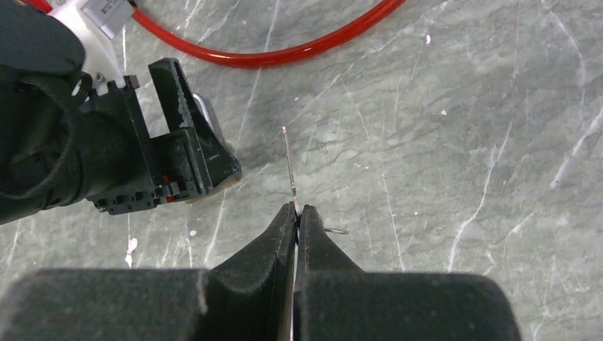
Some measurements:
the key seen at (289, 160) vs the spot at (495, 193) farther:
the key seen at (289, 160)
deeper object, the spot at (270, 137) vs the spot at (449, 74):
the spot at (270, 137)
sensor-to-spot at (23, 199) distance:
7.1 inches
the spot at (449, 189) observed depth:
10.9 inches
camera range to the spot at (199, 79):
14.7 inches
